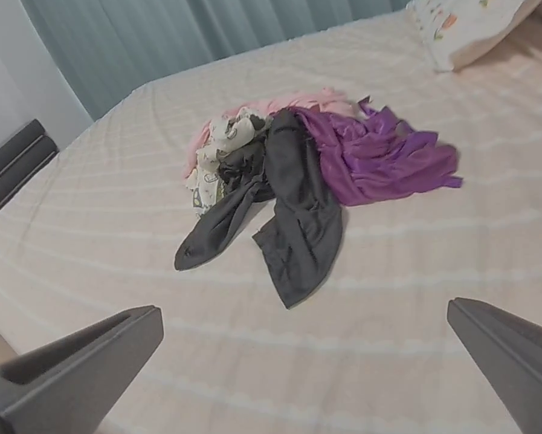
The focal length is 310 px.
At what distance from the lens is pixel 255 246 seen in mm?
479

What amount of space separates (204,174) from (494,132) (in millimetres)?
525

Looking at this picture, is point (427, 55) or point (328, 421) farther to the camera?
point (427, 55)

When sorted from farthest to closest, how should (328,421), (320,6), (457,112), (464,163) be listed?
1. (320,6)
2. (457,112)
3. (464,163)
4. (328,421)

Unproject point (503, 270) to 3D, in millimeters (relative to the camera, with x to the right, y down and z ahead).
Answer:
(247, 68, 290)

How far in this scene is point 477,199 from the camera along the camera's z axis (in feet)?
1.18

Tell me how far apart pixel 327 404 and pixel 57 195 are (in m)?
1.10

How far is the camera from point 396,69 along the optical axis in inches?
26.79

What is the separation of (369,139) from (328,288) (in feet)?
0.74

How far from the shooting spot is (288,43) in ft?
4.01

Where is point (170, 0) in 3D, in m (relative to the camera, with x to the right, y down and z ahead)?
(-0.666, -1.313, 1.618)

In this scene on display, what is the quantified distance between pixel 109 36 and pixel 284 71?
1.85 m

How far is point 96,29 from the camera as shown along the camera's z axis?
1.97m

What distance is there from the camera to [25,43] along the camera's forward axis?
2.08 metres

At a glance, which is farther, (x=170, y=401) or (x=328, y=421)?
(x=170, y=401)

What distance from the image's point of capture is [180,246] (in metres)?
0.53

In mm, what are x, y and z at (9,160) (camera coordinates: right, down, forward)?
(-2211, -367, 2190)

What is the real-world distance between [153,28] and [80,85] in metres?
1.22

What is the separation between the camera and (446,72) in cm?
57.6

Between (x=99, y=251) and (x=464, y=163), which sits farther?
(x=99, y=251)

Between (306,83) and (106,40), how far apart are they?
2.07 m

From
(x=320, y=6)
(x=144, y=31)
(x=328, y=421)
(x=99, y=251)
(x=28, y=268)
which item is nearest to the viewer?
(x=328, y=421)

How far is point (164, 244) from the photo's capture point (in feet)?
1.88
